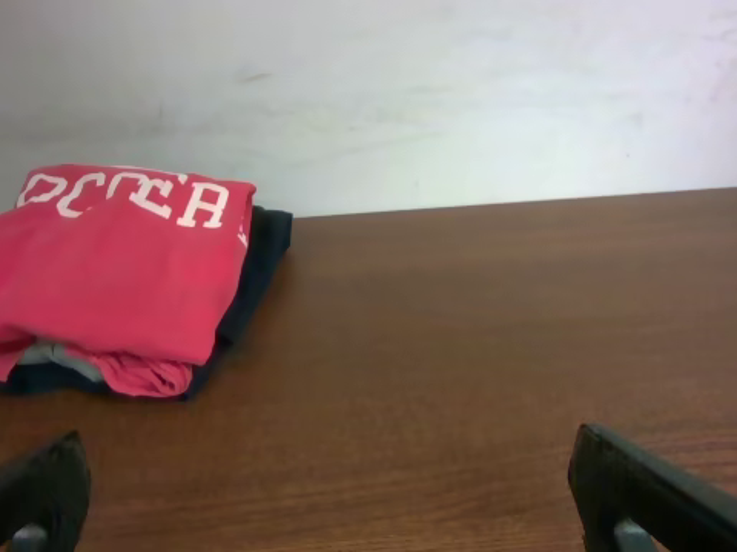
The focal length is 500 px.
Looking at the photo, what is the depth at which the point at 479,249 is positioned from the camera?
542 millimetres

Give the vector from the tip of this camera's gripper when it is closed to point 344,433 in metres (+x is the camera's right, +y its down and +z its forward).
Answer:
(-0.008, 0.068, 0.228)

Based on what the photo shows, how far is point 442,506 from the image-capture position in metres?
0.277

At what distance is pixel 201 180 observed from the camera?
426 mm

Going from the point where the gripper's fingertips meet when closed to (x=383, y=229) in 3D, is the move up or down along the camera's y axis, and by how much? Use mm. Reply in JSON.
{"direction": "up", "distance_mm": 89}

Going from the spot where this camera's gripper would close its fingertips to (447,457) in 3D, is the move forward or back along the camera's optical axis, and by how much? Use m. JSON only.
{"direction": "forward", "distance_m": 0.212}

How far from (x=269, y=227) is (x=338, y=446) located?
251mm

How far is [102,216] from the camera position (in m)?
0.363

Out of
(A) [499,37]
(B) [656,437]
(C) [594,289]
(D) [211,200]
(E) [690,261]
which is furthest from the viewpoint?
(A) [499,37]

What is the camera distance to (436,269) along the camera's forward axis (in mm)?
507

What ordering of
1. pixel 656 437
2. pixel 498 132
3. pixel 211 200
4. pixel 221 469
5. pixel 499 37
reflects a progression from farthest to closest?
pixel 498 132 > pixel 499 37 > pixel 211 200 > pixel 656 437 > pixel 221 469

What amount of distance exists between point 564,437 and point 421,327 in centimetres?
14.1

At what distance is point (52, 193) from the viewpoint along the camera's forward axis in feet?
1.264

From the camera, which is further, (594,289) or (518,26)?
(518,26)

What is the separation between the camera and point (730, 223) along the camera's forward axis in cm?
58.9

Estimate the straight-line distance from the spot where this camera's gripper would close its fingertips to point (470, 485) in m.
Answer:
0.223

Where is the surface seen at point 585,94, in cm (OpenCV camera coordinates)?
(25.2, -21.2, 59.8)

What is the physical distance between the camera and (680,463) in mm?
303

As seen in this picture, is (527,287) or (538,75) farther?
(538,75)

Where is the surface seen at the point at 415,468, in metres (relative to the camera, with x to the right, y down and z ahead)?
(0.027, 0.115, 0.300)

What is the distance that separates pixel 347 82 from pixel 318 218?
16.3 centimetres

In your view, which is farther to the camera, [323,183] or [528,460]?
[323,183]

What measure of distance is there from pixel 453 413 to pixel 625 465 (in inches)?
10.44

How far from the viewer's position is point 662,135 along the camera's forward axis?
2.089ft

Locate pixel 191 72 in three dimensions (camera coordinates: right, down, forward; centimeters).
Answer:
(-19.2, -21.9, 52.4)

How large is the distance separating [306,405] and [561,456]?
0.164 m

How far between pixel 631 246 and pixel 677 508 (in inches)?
20.98
